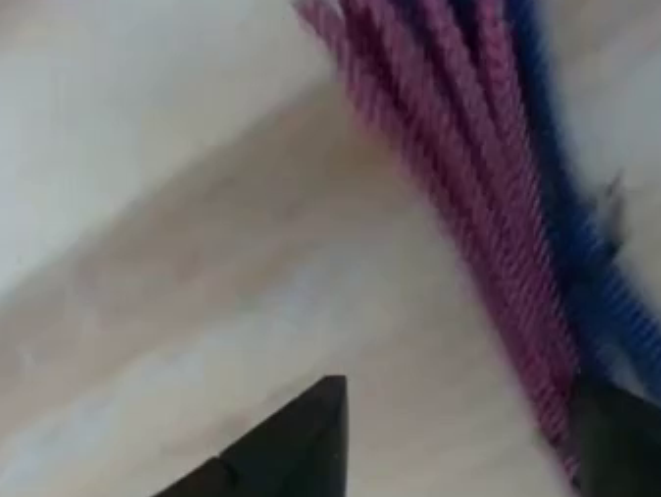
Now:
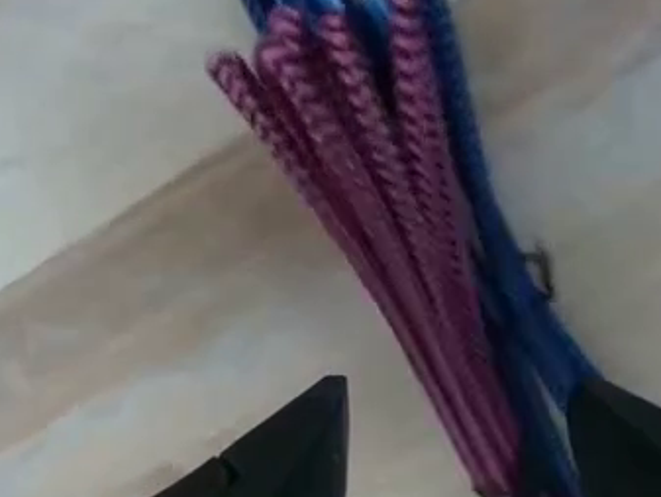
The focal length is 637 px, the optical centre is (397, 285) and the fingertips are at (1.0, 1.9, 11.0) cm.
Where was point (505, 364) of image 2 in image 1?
[574, 314]
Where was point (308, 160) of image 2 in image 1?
[399, 103]
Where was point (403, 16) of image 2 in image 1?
out of view
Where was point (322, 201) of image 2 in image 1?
[409, 143]
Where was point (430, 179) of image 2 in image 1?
[514, 124]
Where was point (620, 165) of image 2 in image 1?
out of view
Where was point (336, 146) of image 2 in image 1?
[425, 89]
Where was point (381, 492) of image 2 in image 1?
[452, 438]
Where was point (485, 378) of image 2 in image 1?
[551, 332]
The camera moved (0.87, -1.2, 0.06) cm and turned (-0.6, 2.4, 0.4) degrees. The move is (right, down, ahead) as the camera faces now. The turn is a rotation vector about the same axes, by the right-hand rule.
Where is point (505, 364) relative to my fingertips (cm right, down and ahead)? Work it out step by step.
Same point in image 1: (574, 314)
Lens distortion: small
With the camera's turn undone = (574, 314) rotated by (0.6, -2.4, -0.4) degrees = (546, 306)
Disparity in y = 306 − 364 = -58 px
Pixels from centre = 306 − 285 = 21 px
Depth = (focal length × move down − pixels from centre × move ahead) ÷ disparity = (637 × (-1.2) − 21 × 0.06) ÷ (-58) = (-764.4 − 1.26) ÷ (-58) = -765.66 ÷ (-58) = 13.2 cm
Right of the camera = (x − centre x) × depth ÷ focal length = (505 − 397) × 13.2 ÷ 637 = 2.2 cm
Down from the camera = (y − centre y) × depth ÷ focal length = (364 − 285) × 13.2 ÷ 637 = 1.6 cm
Offset = (right, down, depth) − fingertips = (2.2, 1.6, 13.2) − (1.0, 1.9, 11.0) = (1.2, -0.3, 2.2) cm
Between the fingers? no
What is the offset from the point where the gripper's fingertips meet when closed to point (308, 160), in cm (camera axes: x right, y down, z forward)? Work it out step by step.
Same point in image 1: (399, 103)
Lens distortion: small
With the camera's turn undone = (399, 103) rotated by (0.6, -2.4, -0.4) degrees = (371, 96)
Disparity in y = 96 − 160 = -64 px
Pixels from centre = 96 − 285 = -189 px
Depth = (focal length × move down − pixels from centre × move ahead) ÷ disparity = (637 × (-1.2) − (-189) × 0.06) ÷ (-64) = (-764.4 − (-11.34)) ÷ (-64) = -753.06 ÷ (-64) = 11.8 cm
Right of the camera = (x − centre x) × depth ÷ focal length = (308 − 397) × 11.8 ÷ 637 = -1.6 cm
Down from the camera = (y − centre y) × depth ÷ focal length = (160 − 285) × 11.8 ÷ 637 = -2.3 cm
Offset = (right, down, depth) − fingertips = (-1.6, -2.3, 11.8) − (1.0, 1.9, 11.0) = (-2.6, -4.2, 0.8) cm
Between the fingers? no
